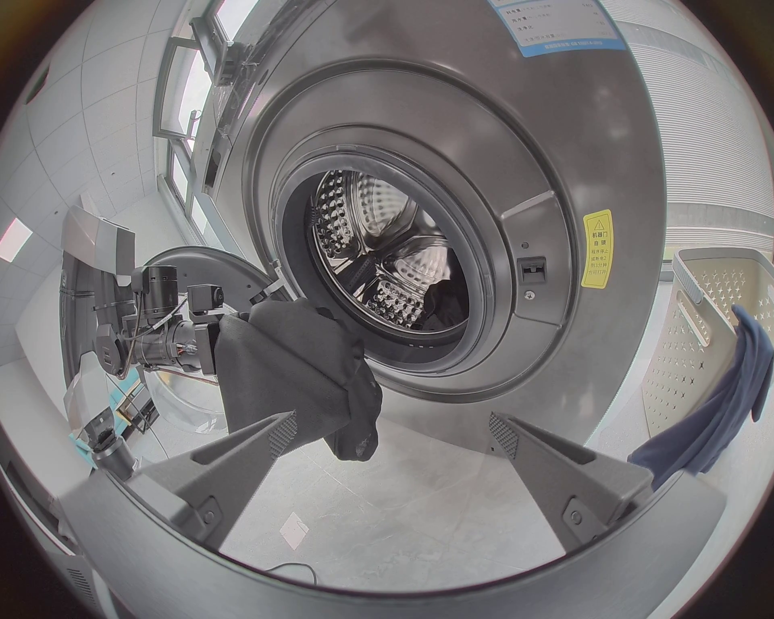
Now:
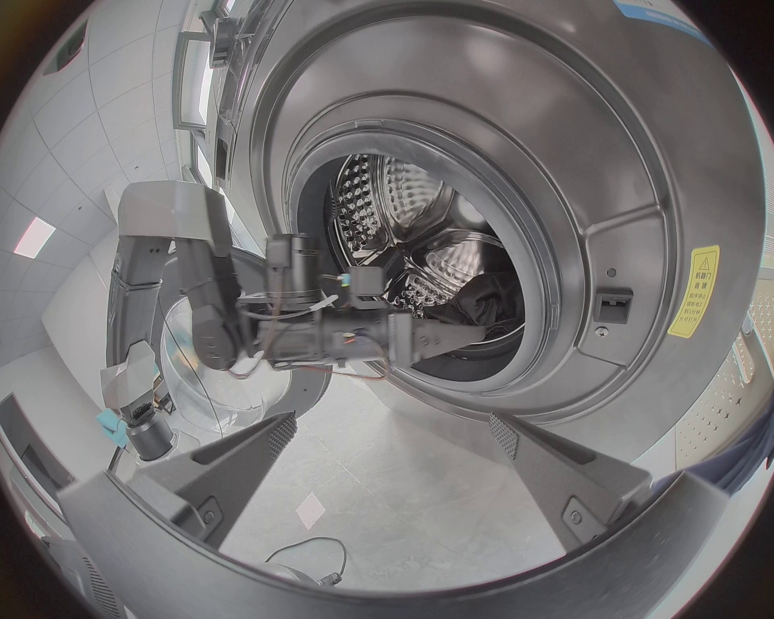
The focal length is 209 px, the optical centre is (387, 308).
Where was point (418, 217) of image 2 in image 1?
[387, 227]
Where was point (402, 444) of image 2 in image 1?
[381, 443]
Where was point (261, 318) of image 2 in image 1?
moved
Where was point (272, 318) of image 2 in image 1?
moved
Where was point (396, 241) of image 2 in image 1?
[367, 249]
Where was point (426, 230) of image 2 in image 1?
[394, 239]
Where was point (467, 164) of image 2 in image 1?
[415, 178]
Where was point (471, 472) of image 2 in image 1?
[449, 462]
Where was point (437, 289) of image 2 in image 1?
[407, 292]
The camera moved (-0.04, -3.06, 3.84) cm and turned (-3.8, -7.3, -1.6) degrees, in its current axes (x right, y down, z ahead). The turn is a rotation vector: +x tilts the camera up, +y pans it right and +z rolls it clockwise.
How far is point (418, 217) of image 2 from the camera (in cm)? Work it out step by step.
Same point in image 1: (387, 227)
Lens distortion: small
Without the rotation = (387, 227) rotated by (3.8, 7.3, 1.6) degrees = (417, 210)
Parallax in y = 210 - 217 = -7 px, too small to triangulate
Estimated depth: about 46.8 cm
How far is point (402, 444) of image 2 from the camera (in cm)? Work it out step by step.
Same point in image 1: (381, 443)
Lens distortion: too large to triangulate
Estimated depth: about 52.8 cm
